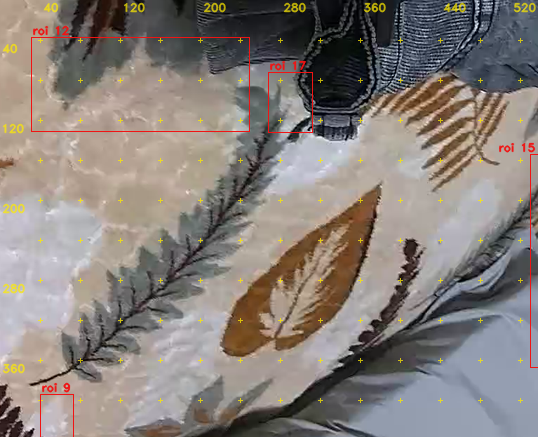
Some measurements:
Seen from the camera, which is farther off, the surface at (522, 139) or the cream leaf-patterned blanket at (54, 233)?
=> surface at (522, 139)
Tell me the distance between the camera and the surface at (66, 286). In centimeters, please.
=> 23.2
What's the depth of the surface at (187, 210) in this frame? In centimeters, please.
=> 24.2
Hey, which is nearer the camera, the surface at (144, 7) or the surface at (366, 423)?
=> surface at (144, 7)
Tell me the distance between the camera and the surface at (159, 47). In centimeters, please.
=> 17.7
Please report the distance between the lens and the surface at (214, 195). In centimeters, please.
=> 24.4
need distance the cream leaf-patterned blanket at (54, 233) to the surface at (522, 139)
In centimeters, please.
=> 38.9
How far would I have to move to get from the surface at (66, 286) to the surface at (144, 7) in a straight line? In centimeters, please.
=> 15.9
